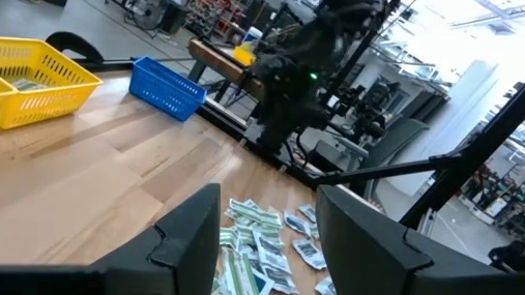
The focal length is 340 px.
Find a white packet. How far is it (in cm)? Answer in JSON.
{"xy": [311, 255], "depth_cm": 49.4}
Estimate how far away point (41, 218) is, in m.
0.29
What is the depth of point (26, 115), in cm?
37.1
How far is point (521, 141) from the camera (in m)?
3.73
